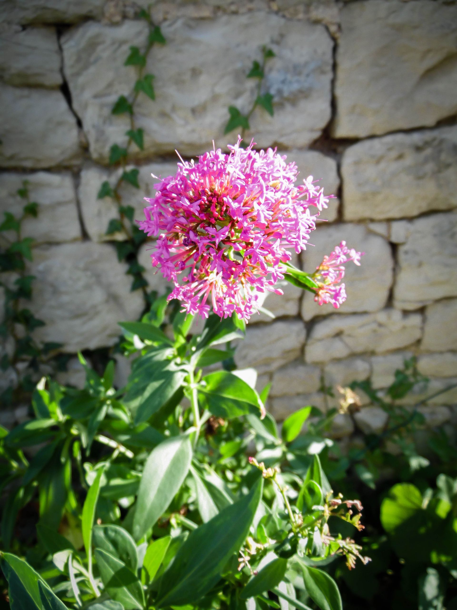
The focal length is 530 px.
Camera-to-green leaf at <91, 513> range in m? No need to be exact.
about 0.29 metres
Measure the straight-line distance from the pointed green leaf at <160, 482> to the green stem at <194, 405>. [m] No need to be exact.
about 0.05 metres
